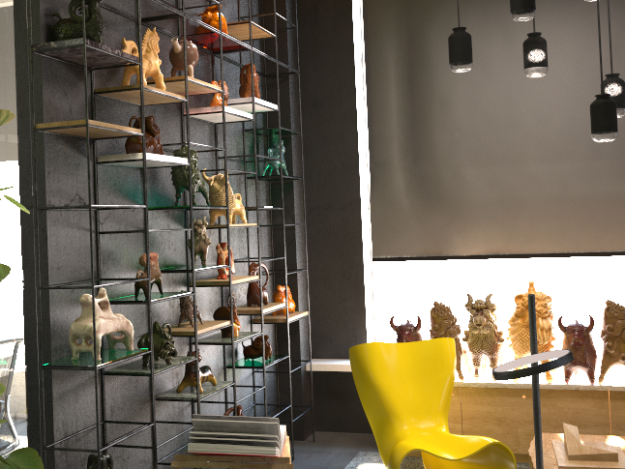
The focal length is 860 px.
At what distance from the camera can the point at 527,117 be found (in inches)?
244

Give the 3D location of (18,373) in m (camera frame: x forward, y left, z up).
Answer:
(3.54, 1.23, -0.58)

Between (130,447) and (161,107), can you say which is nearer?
(130,447)

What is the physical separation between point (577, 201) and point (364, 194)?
1.55m

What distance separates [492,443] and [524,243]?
202 cm

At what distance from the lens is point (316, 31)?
6.62m

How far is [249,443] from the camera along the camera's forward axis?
384 centimetres

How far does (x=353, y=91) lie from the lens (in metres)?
6.55

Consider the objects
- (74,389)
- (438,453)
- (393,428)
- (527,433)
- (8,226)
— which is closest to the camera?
(8,226)

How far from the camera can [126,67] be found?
13.6 ft

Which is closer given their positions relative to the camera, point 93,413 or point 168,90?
point 93,413

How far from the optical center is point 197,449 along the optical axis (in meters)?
3.78

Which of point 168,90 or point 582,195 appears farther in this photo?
point 582,195

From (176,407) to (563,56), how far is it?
3.62m

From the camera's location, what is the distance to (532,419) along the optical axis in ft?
18.5

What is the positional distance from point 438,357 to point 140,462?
1.87 metres

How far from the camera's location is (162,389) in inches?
183

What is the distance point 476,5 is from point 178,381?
3482 millimetres

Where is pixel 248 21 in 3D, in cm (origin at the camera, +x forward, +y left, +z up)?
(539, 41, 136)

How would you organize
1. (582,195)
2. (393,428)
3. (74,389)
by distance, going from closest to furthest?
1. (74,389)
2. (393,428)
3. (582,195)

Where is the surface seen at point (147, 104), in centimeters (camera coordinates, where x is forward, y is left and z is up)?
(449, 88, 69)

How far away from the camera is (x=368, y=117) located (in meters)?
6.54

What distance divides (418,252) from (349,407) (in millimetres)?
1300
